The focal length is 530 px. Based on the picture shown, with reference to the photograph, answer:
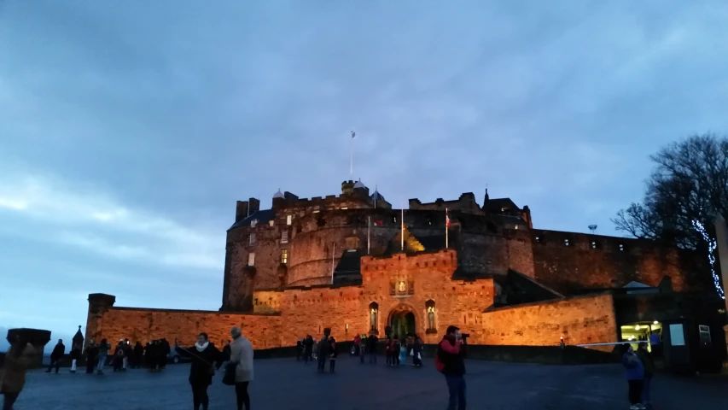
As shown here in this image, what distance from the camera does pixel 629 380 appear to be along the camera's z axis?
684cm

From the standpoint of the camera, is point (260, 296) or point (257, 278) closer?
point (260, 296)

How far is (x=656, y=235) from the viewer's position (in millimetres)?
30953

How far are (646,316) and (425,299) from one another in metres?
10.2

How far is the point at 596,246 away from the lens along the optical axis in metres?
41.2

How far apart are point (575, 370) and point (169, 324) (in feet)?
70.7

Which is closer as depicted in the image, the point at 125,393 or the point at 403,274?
the point at 125,393

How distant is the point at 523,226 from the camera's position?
41.0 metres

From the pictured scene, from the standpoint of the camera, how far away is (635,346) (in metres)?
15.4

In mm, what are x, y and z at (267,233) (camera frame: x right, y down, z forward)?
(-8507, 2522, 47062)

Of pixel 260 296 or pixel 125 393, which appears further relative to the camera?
pixel 260 296

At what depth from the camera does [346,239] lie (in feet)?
123

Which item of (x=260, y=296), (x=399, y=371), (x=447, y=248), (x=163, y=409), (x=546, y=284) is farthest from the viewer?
(x=546, y=284)

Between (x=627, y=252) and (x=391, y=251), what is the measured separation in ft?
66.8

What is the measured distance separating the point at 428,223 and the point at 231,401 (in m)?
30.7

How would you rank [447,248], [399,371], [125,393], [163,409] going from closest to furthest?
[163,409], [125,393], [399,371], [447,248]

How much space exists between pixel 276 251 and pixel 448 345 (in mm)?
40901

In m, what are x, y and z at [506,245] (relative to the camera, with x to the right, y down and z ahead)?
(10.36, 2.95, 38.78)

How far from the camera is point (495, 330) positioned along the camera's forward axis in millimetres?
23500

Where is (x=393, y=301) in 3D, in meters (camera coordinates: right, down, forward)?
(1.47, 4.72, 26.20)

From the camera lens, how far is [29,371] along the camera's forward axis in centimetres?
1454

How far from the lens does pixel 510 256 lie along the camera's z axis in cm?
3869

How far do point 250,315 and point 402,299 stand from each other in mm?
8604
